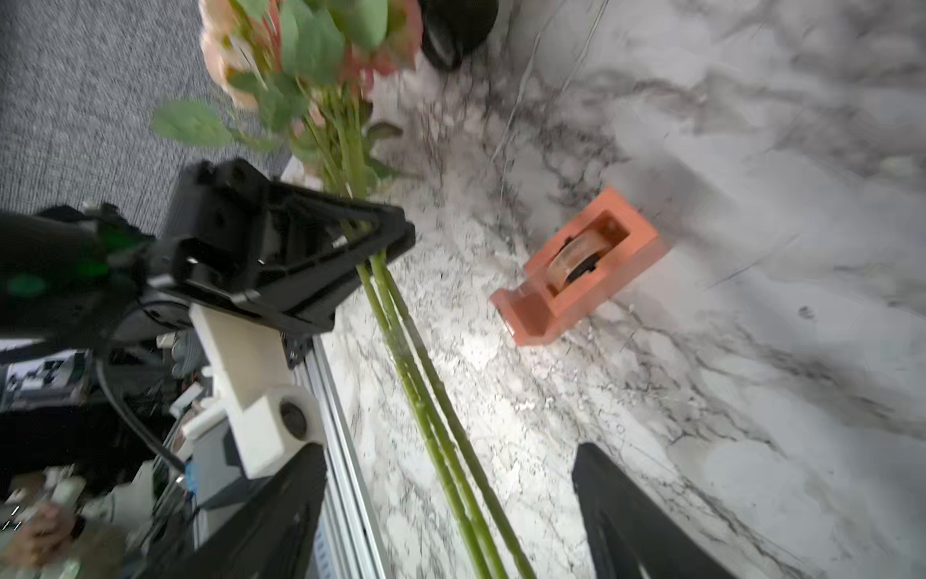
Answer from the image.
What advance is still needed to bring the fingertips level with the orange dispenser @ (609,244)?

14.1 centimetres.

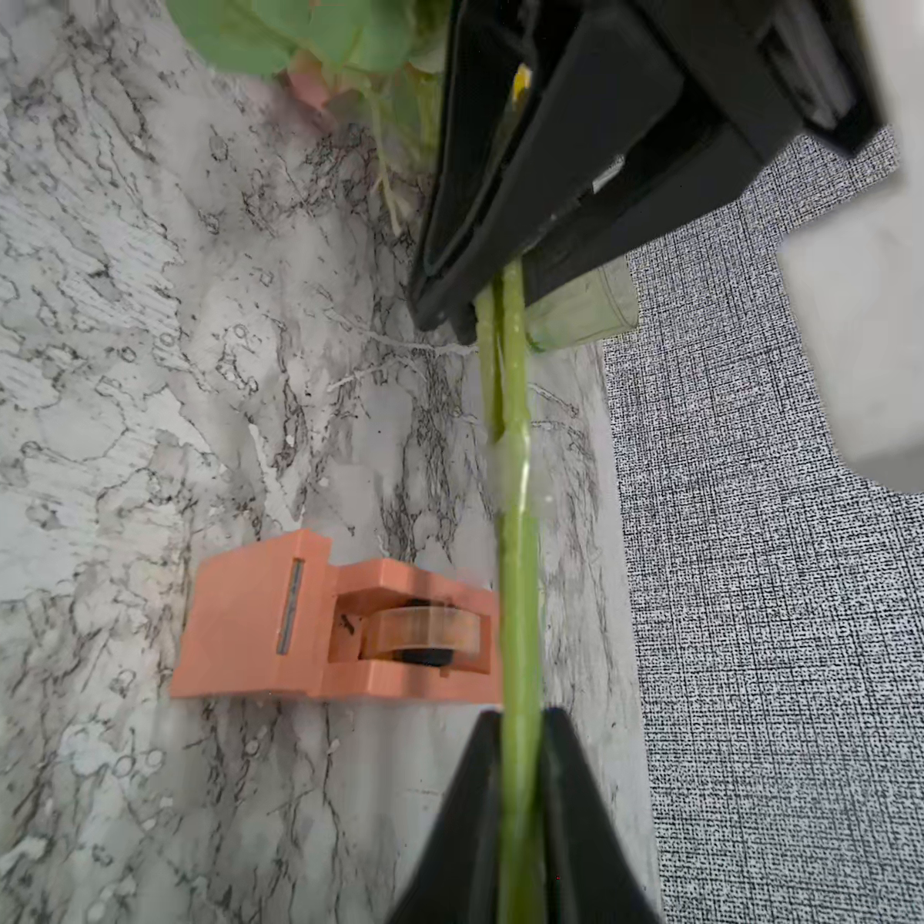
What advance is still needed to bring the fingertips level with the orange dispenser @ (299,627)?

5.4 centimetres.

